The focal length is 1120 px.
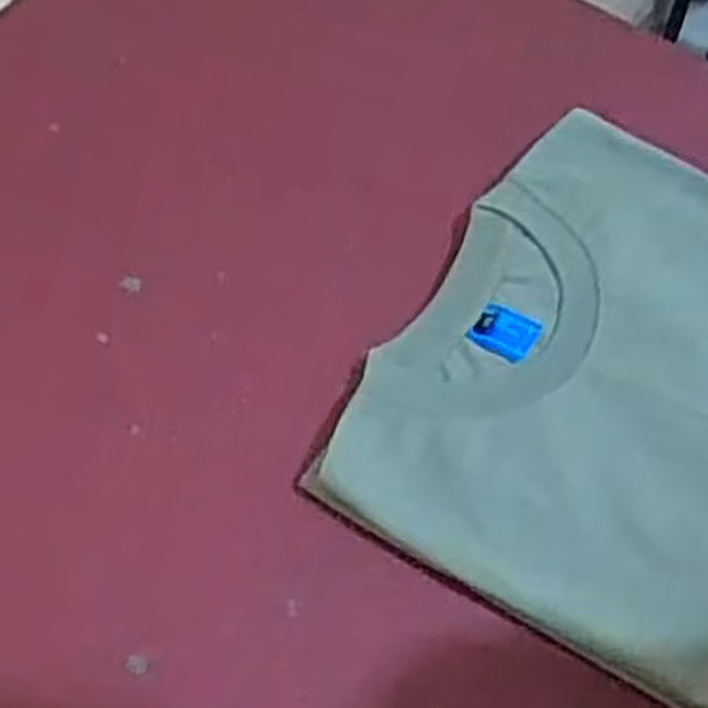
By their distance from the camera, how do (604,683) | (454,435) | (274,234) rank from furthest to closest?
(274,234) > (454,435) > (604,683)

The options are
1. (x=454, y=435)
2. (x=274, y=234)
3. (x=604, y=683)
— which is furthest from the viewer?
(x=274, y=234)

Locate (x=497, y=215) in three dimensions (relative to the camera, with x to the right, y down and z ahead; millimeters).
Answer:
(78, -73, 622)

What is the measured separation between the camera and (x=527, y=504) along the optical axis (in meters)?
0.544

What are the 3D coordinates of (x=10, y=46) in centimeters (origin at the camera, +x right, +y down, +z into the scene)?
(-21.9, -19.3, 76.7)

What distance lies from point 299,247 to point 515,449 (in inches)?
14.03

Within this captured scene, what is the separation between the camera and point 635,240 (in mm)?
606

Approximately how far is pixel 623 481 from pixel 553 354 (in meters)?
0.077

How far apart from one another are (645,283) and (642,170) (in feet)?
0.236

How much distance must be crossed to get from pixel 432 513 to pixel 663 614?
120mm

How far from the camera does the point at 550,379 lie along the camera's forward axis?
1.895 feet

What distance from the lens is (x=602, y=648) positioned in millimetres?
505

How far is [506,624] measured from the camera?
1.692ft

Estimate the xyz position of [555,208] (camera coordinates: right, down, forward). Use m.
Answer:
(0.110, -0.077, 0.618)

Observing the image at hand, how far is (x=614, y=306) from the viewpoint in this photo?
594 millimetres

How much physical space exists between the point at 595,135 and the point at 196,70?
28.5cm

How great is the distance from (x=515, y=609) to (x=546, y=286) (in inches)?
7.06

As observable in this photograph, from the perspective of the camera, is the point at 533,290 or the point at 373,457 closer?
the point at 373,457

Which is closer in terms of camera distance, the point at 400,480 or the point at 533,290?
the point at 400,480

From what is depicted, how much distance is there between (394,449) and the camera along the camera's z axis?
1.808 feet

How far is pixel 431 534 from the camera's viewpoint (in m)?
0.531

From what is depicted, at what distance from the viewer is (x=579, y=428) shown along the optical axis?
56.4 cm
